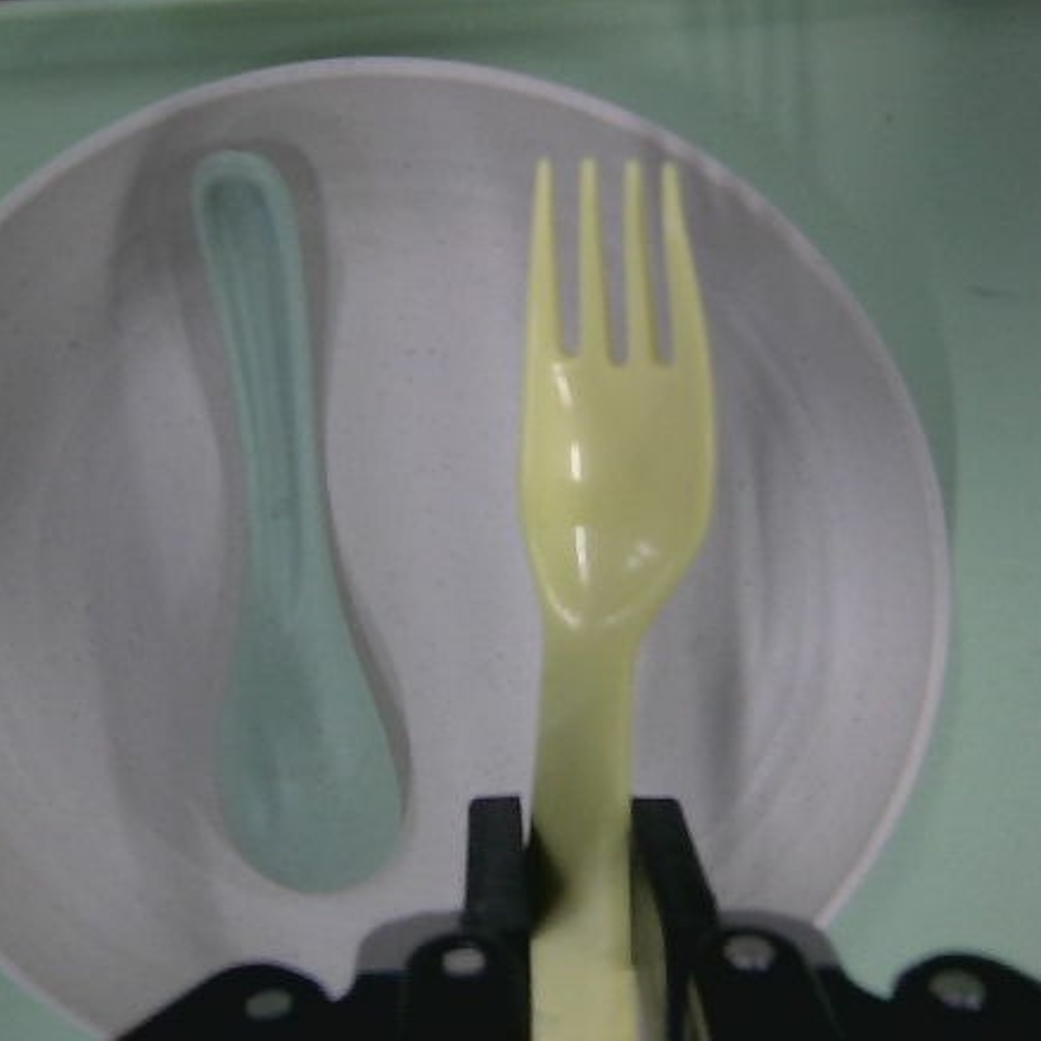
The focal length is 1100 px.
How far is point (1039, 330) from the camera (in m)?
0.213
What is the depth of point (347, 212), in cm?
20.0
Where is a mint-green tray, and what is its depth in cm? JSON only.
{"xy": [997, 122], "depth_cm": 20.4}
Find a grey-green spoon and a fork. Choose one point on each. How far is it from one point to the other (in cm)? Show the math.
Grey-green spoon: at (311, 797), depth ~ 22.6 cm
Fork: at (617, 442), depth ~ 15.5 cm
Gap across the image ~ 8.9 cm
Depth gap = 22.6 - 15.5 = 7.1 cm
Straight-line distance = sqrt(gap across the image**2 + depth gap**2) = sqrt(8.9**2 + 7.1**2) = 11.4 cm
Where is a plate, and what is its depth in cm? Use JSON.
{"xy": [39, 532], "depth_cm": 21.1}
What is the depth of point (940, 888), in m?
0.238
